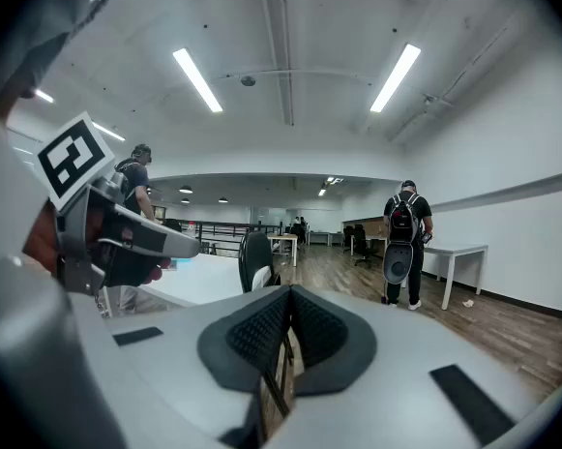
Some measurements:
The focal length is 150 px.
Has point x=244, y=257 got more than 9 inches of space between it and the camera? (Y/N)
Y
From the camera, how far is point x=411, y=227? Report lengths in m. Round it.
1.25 metres
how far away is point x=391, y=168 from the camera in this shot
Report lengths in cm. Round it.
280 centimetres
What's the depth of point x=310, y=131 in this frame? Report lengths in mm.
3060 millimetres
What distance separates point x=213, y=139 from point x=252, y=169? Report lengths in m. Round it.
1.47 metres
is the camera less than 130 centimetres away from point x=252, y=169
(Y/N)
N
